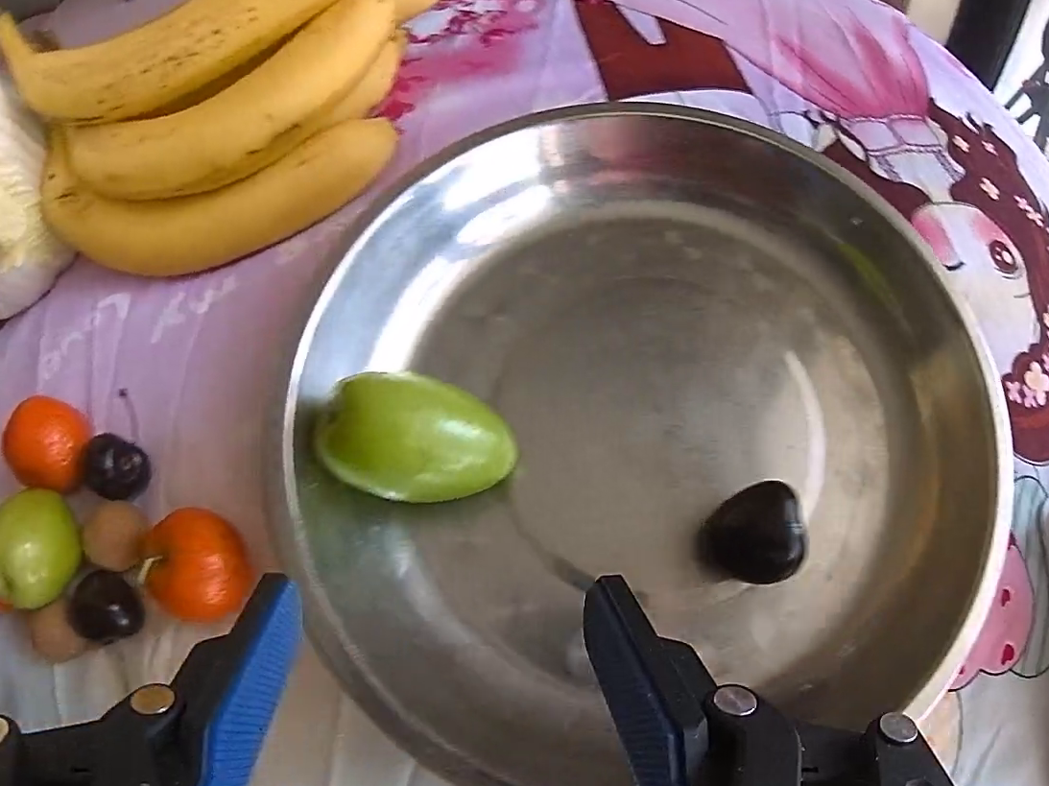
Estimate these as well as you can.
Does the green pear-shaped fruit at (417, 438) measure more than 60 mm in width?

No.

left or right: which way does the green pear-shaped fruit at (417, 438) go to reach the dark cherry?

right

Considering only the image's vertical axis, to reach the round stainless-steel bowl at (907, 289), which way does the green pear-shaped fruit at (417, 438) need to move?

up

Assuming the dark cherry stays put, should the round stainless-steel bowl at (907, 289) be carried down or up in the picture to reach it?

down

